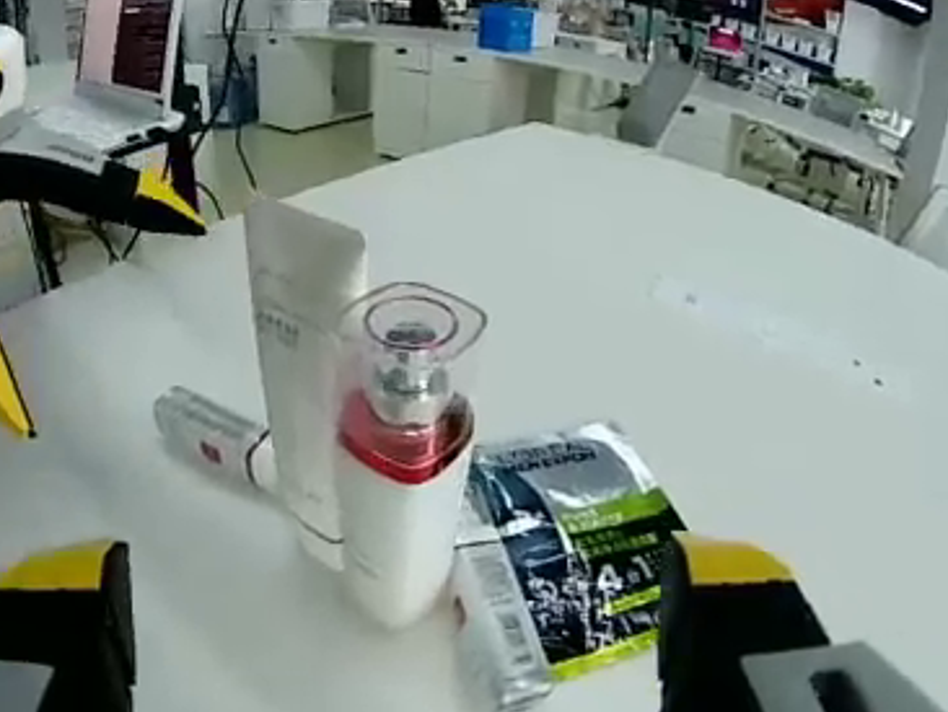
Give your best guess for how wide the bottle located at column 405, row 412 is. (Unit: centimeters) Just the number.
4.3
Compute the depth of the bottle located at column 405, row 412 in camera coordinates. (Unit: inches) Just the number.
6.3
